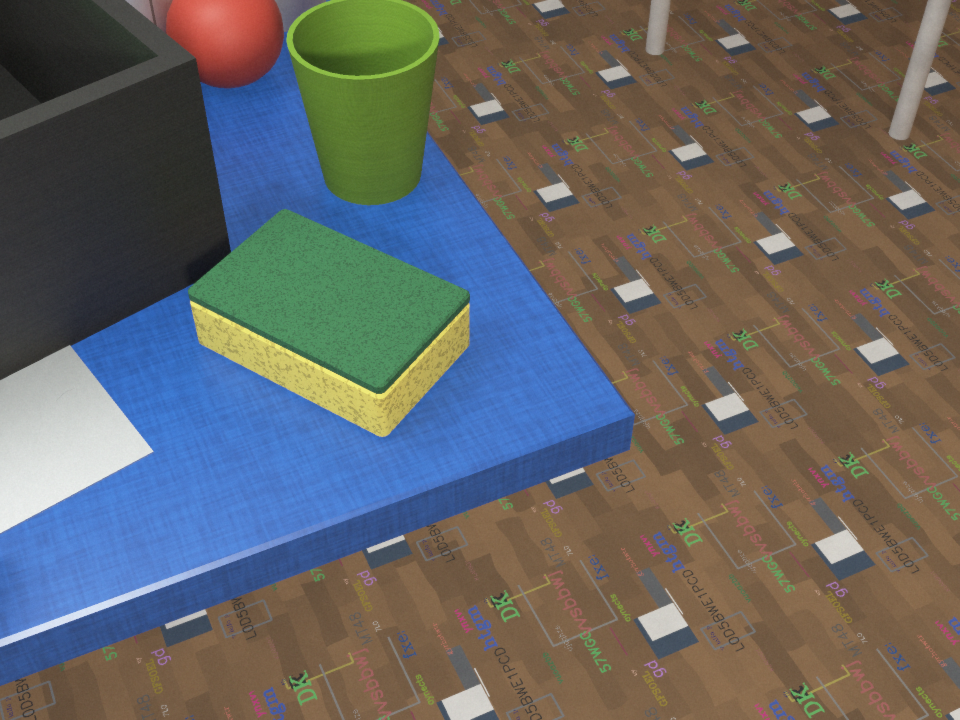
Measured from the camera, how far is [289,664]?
1.171m

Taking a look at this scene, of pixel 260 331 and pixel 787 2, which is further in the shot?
pixel 787 2

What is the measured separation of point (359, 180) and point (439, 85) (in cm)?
120.6

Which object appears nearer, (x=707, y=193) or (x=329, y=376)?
(x=329, y=376)

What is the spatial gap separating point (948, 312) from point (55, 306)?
3.926 feet

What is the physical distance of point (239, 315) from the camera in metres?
0.557

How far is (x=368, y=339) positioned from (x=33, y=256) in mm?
151

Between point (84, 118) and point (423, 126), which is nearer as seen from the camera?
point (84, 118)

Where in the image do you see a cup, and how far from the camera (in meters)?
(371,109), 0.610 meters

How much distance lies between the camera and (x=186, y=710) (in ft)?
3.735

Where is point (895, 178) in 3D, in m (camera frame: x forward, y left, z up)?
(1.677, -0.554, 0.242)

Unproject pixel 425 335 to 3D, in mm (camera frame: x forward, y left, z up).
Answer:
(549, 24, 11)

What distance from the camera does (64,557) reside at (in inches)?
20.08

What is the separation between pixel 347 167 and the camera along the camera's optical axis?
0.644 m

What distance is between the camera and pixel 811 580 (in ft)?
4.067

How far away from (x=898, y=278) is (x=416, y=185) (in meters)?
1.026

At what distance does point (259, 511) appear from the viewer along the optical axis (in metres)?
0.527

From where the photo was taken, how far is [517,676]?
45.85 inches
